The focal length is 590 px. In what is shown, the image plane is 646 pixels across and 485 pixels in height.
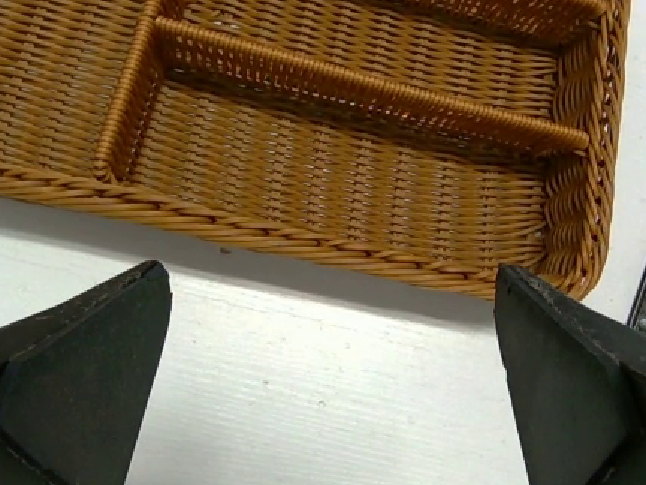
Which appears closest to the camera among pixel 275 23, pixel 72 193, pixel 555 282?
pixel 72 193

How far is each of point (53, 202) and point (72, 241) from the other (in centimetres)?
6.0

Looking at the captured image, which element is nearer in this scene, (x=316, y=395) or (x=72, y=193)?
(x=72, y=193)

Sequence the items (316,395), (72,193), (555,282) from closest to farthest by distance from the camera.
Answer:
(72,193) → (555,282) → (316,395)

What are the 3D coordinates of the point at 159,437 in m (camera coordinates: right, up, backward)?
(-0.090, -0.107, -0.331)

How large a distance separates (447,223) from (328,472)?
0.532 ft

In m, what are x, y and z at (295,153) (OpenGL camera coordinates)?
(-0.017, 0.055, -0.358)

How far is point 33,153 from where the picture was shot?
0.338 m

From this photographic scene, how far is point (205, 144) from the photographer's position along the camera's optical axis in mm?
352

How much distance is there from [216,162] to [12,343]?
10.44 inches

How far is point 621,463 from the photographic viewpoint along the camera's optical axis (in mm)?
79

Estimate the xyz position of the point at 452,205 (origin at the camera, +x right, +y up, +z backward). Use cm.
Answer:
(8.2, 2.3, -36.6)

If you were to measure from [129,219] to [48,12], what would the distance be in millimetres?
157

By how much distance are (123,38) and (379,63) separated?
0.523ft

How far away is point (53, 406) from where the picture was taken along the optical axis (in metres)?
0.096

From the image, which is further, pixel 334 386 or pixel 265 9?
pixel 265 9

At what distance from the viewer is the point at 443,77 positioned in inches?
14.95

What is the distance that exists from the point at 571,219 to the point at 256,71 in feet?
0.668

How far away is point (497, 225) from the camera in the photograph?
368 mm

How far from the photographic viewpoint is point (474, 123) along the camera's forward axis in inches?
13.14

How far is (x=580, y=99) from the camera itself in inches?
13.89

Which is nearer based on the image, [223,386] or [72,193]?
[72,193]

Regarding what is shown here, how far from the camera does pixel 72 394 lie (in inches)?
4.02
